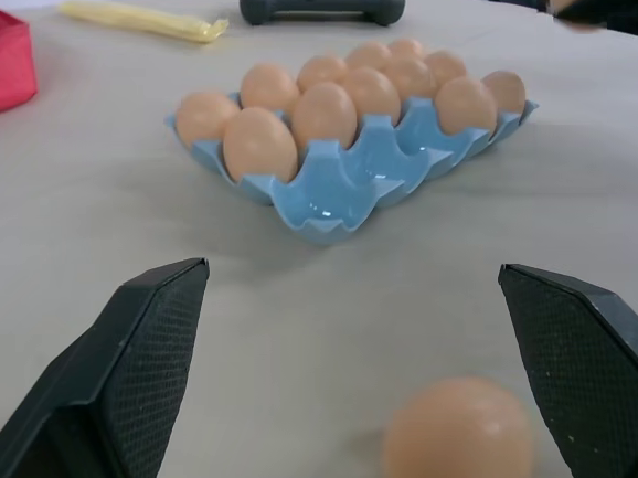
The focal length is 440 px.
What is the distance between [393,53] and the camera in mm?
303

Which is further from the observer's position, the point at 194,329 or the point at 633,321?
the point at 194,329

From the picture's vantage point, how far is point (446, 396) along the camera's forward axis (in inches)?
5.04

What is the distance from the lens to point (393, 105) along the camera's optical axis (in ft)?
0.840

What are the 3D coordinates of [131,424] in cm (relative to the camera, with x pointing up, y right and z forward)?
(-2.7, -2.7, 6.3)

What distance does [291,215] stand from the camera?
21.4 cm

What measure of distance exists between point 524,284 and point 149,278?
7.5 cm

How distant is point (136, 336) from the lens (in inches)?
2.54

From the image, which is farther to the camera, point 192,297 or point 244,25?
point 244,25

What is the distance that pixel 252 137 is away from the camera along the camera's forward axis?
0.739 feet

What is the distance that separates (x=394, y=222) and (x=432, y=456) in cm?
14.3

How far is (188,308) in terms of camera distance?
8.8 cm

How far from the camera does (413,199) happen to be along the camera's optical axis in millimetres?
258

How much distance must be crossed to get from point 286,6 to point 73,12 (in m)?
0.263

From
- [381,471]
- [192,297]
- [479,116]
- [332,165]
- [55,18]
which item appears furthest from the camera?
[55,18]

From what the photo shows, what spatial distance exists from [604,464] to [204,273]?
8.1cm

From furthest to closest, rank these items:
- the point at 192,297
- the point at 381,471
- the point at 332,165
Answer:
the point at 332,165
the point at 381,471
the point at 192,297

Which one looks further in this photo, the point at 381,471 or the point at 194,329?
the point at 381,471

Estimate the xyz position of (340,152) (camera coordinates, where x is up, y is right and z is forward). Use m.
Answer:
(0.044, 0.011, 0.225)

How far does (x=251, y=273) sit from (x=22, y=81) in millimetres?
272

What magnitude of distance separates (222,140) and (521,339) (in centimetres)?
19.9

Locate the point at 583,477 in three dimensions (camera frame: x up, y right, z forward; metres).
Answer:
(-0.039, 0.044, 0.070)

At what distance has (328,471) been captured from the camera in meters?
0.127
